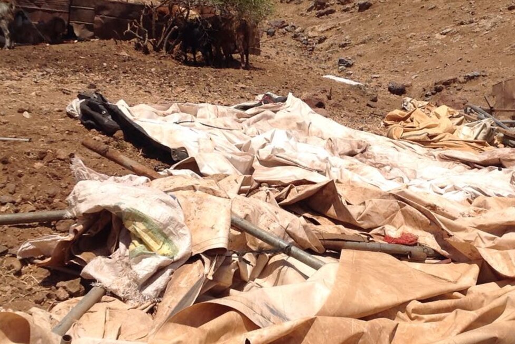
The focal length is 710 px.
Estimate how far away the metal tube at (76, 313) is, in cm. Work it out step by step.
Opposite edges: (103, 286), (56, 334)
Physical size ≈ 24.9 cm
Apparent size = √((103 - 56)² + (334 - 286)²) = 67 px
Distance from the camera = focal length × physical size / apparent size = 710 × 24.9 / 67 = 263.9 cm
